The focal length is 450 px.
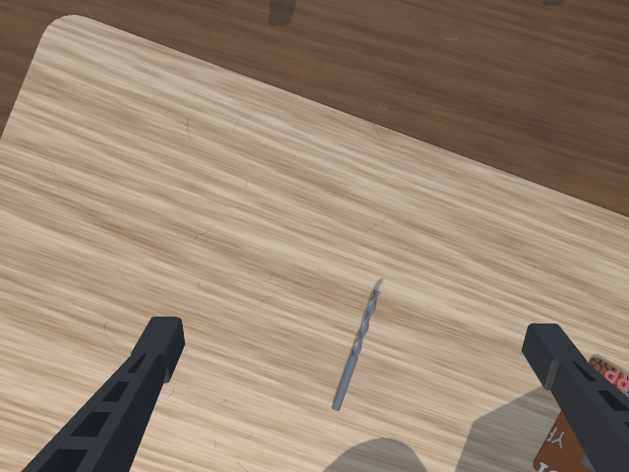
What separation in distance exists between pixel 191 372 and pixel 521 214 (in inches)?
5.99

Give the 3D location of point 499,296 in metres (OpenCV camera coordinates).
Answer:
(0.078, 0.025, 0.188)

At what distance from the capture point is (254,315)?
18.2cm

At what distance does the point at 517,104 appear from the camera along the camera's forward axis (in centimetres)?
19.2

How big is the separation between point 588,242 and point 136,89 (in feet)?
0.66

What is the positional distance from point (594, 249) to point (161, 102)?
0.19m

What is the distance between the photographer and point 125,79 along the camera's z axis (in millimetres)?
183

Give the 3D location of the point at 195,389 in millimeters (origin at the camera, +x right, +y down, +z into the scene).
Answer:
(-48, 62, 179)

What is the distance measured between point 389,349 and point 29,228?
15.3 centimetres

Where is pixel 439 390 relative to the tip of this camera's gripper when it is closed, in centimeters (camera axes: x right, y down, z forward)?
(4.2, 3.8, 6.7)

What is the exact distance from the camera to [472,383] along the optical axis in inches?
7.30

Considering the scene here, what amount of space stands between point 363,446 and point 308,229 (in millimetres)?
92

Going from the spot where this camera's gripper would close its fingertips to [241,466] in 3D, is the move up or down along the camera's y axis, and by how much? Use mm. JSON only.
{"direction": "down", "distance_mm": 67}

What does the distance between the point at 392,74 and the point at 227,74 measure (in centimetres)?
7.0

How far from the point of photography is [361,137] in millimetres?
187

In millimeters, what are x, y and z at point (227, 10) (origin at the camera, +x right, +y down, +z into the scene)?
(-36, -95, 187)

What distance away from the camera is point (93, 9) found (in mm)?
183

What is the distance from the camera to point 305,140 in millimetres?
186

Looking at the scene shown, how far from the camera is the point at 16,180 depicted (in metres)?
0.18

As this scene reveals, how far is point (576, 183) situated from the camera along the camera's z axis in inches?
7.57

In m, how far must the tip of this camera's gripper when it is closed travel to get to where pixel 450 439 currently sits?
0.10

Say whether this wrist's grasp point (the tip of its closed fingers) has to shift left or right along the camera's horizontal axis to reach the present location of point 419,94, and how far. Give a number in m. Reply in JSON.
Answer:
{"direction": "right", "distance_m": 0.034}
